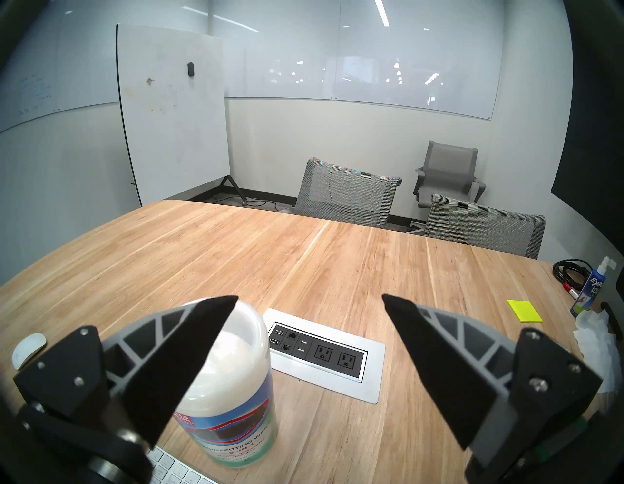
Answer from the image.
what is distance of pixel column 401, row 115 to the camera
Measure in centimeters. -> Around 212.7 centimeters
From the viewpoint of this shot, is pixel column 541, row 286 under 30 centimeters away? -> No
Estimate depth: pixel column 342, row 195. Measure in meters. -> Around 1.007 meters
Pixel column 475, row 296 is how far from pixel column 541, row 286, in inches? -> Around 11.0 inches
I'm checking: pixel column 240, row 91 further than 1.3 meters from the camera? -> Yes
